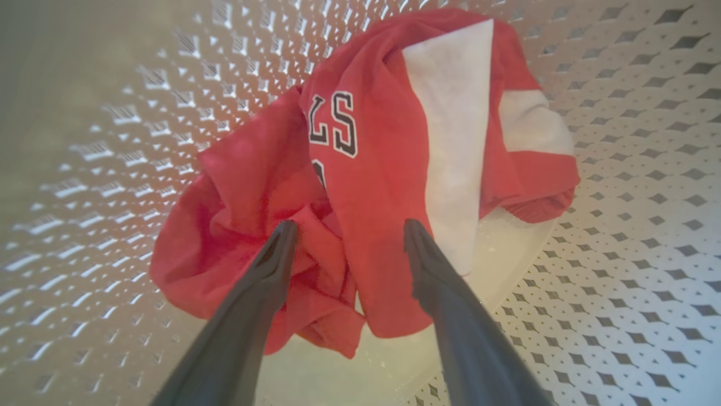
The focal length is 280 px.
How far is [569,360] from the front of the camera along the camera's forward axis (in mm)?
145

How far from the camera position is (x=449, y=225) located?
0.135 m

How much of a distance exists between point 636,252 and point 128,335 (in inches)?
10.65

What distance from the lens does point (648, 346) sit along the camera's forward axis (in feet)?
0.402

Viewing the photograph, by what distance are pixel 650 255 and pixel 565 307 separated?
0.053m

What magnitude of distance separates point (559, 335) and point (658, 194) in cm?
9.3

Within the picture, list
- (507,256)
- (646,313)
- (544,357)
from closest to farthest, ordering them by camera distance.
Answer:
(646,313) < (544,357) < (507,256)

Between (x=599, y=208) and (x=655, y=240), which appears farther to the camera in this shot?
(x=599, y=208)

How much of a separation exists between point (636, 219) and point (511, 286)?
86 mm

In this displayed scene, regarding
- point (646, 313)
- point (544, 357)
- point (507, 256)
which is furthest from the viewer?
point (507, 256)

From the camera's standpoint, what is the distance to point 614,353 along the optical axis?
0.132 metres

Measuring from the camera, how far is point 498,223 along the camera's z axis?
0.201 metres

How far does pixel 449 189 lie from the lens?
0.131 meters

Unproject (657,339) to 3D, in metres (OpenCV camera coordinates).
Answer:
(0.142, 0.069, 0.121)

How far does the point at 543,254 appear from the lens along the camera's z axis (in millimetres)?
189

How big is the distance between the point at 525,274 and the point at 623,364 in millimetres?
73

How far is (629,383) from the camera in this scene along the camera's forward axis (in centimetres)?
12.0

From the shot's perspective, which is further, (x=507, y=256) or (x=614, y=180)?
(x=507, y=256)

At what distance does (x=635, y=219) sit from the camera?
143 millimetres

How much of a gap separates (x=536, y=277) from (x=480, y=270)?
0.119ft

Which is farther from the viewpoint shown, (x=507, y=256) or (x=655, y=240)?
(x=507, y=256)

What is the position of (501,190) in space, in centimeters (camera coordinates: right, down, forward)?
(7.3, -0.2, 13.9)

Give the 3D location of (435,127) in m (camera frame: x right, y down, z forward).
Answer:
(0.035, -0.031, 0.126)
